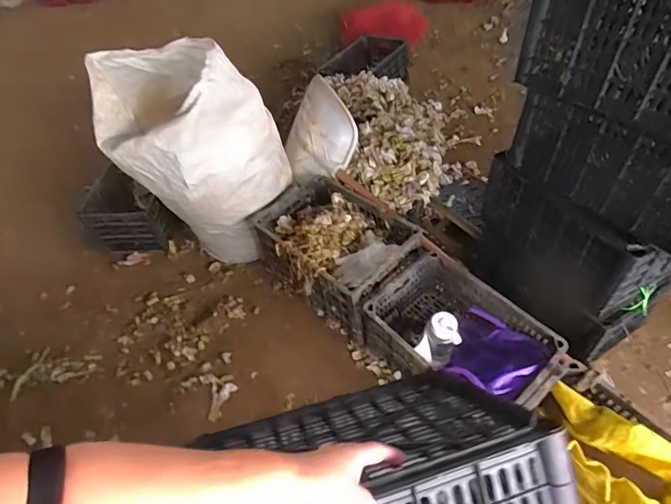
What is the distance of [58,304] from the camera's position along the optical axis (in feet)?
5.49

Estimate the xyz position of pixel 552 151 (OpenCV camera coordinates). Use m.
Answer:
(0.500, -0.231, 0.981)

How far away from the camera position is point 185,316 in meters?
1.53

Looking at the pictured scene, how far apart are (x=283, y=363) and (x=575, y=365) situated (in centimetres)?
80.6

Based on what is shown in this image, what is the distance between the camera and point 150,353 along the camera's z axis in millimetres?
1423

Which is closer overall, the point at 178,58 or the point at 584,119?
the point at 584,119

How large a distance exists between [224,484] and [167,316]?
1296 millimetres

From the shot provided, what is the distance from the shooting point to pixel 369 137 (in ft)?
5.03

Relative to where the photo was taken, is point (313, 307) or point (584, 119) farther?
point (313, 307)

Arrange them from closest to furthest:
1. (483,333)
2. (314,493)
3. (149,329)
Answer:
(314,493) → (483,333) → (149,329)

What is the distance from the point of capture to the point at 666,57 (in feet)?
2.32

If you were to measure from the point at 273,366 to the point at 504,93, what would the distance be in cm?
169.3

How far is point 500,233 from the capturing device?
4.264 ft

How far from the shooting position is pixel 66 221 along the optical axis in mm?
1839

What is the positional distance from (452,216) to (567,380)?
0.64 meters

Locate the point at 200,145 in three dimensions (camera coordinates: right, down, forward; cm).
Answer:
(-37.6, -29.5, 118.2)

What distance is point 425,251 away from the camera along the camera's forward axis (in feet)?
4.22

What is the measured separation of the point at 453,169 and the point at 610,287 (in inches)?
39.41

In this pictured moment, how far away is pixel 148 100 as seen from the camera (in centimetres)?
141.5

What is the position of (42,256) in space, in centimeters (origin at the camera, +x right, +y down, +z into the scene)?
(-127.2, 1.7, 184.3)

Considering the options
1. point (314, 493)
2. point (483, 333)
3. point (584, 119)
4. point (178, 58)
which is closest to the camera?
point (314, 493)

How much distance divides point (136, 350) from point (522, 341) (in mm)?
1224

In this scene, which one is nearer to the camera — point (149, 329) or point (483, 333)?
point (483, 333)
